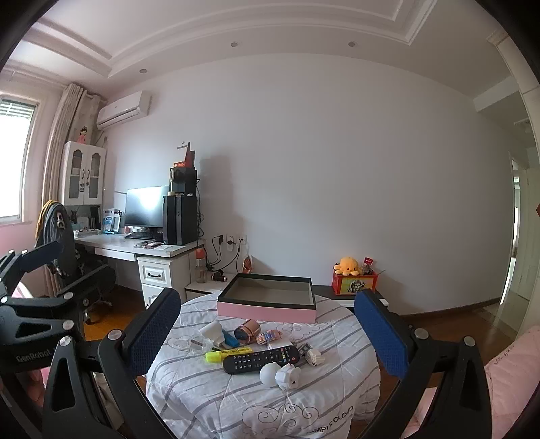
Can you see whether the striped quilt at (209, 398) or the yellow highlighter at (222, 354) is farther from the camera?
The yellow highlighter is farther.

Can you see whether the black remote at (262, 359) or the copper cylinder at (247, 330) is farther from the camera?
The copper cylinder is farther.

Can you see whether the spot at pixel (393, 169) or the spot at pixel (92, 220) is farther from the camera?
The spot at pixel (92, 220) is farther.

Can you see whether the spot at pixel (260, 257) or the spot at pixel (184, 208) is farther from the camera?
The spot at pixel (260, 257) is farther.

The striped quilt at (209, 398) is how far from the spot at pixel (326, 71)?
Around 7.4 ft, point to point.

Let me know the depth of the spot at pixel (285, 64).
It's roughly 5.0 ft from the lens.

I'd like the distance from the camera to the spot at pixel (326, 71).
The camera is 4.9 ft from the spot at pixel (326, 71).

